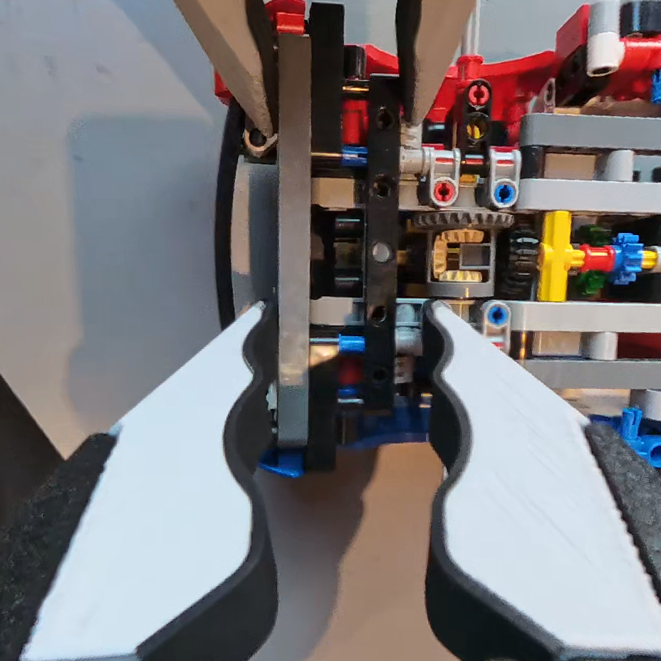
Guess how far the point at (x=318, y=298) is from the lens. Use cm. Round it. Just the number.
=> 15
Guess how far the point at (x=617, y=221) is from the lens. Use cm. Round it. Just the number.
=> 16
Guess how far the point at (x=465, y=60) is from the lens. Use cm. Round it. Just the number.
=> 16
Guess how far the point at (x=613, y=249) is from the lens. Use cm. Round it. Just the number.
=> 15
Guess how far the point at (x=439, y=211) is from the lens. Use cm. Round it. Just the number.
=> 15
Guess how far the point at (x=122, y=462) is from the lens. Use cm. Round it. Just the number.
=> 9
